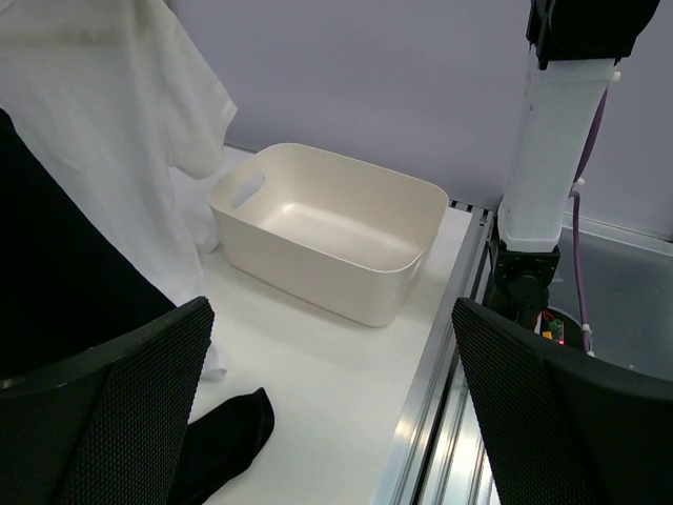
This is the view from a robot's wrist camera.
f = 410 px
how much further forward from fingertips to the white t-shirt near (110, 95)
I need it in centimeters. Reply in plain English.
The axial distance from the jaws to the white t-shirt is 32.2 cm.

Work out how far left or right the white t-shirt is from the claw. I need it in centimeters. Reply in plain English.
In the left-right direction, the white t-shirt is displaced from the claw by 23.9 cm left.

